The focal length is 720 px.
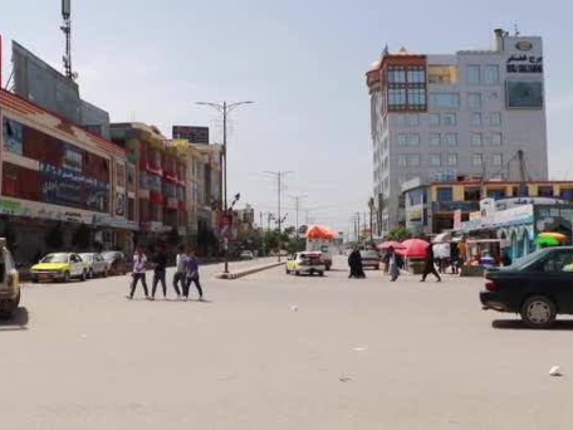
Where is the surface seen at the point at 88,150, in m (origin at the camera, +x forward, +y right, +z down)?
(63.84, -17.59, -5.75)

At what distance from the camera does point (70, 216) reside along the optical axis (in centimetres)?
5812

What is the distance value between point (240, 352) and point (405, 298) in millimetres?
12458

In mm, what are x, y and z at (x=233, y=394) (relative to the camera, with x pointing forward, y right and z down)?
(7802, -580, 1946)

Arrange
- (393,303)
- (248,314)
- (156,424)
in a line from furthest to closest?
(393,303)
(248,314)
(156,424)

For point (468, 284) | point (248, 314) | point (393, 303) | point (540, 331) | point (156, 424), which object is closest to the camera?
point (156, 424)

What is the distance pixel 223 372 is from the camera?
9.13 meters

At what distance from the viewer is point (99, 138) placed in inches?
2619

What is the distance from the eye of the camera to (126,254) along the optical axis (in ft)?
242

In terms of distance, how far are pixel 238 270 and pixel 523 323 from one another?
118ft

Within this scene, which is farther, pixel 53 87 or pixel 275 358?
pixel 53 87

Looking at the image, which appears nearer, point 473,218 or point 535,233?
point 535,233

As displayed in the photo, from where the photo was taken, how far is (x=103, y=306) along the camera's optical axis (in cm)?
1977

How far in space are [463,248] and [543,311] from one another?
3455cm

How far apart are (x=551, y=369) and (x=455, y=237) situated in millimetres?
52776

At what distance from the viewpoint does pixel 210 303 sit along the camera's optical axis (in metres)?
20.7

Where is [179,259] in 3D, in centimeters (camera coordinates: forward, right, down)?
(2262, -338, 141)

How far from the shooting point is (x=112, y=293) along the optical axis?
84.3 feet

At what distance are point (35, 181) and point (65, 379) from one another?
46.4 metres

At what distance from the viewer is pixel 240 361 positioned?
999 cm

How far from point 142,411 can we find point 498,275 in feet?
29.9

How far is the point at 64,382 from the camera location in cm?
847

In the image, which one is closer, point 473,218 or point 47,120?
point 47,120
